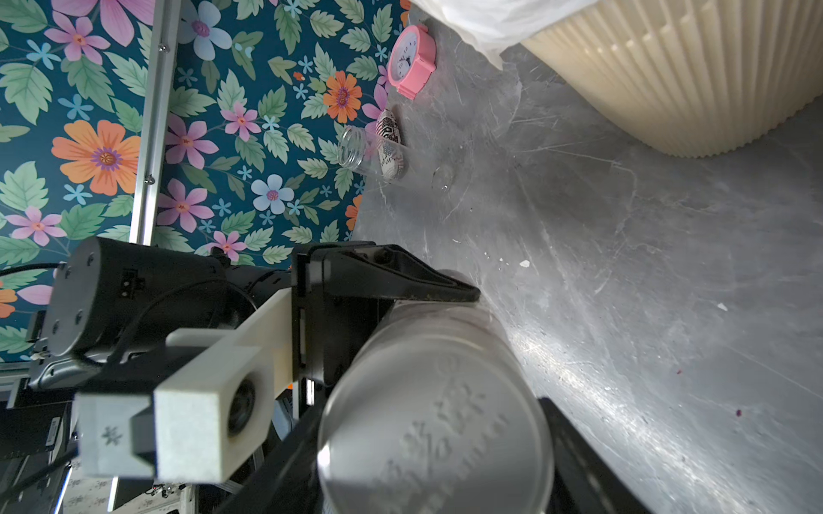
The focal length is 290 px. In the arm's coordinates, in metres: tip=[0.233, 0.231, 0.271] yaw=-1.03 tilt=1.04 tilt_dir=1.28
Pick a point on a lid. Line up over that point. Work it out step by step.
Lid: at (435, 440)
Where the gripper would land: (426, 414)
Error right in the image ≈ 0.019 m
Error up in the image ≈ 0.001 m
Image right, in the arm's axes = (cos(yaw), sin(yaw)) = (cos(-1.03), sin(-1.03)) = (0.515, -0.857)
Image up, in the arm's axes = (-sin(yaw), cos(yaw)) = (0.857, 0.515)
Move = error right × image right + error up × image up = 0.019 × (0.515, -0.857) + 0.001 × (0.857, 0.515) = (0.011, -0.016) m
New position = tip + move = (0.233, 0.231) + (0.011, -0.016) = (0.244, 0.215) m
Length of the move = √(0.011² + (-0.016)²) = 0.019 m
Lined up before the move (within 0.02 m)? 0.019 < 0.02, so yes
